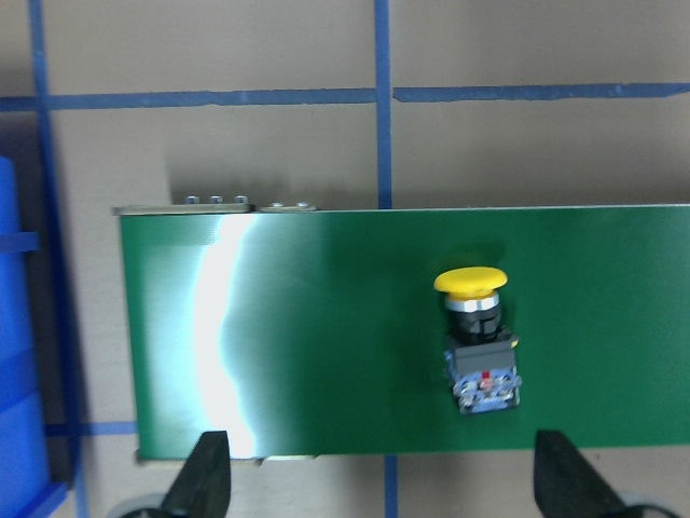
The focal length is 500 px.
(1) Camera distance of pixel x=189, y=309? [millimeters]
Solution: Roughly 298 mm
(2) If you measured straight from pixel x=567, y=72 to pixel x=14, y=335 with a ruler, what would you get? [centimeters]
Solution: Roughly 43.1 cm
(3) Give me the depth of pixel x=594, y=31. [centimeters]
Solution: Roughly 35.6 cm
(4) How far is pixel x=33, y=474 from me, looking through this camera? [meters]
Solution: Roughly 0.355 m
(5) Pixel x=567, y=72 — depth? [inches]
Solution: Roughly 14.1 in
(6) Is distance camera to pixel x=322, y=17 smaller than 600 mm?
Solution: Yes
